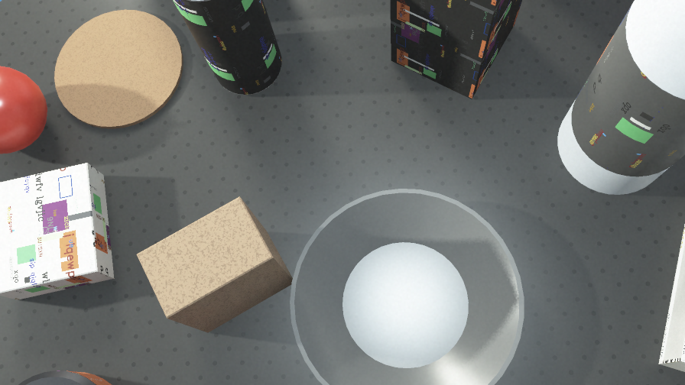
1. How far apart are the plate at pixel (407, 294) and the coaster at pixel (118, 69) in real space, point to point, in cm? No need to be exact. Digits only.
28
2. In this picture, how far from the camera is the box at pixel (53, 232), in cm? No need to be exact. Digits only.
46
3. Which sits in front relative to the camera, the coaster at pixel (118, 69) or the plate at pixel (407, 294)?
plate
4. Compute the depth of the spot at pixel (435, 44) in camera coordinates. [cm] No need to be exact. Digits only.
45
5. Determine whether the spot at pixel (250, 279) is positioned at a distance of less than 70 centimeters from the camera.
Yes
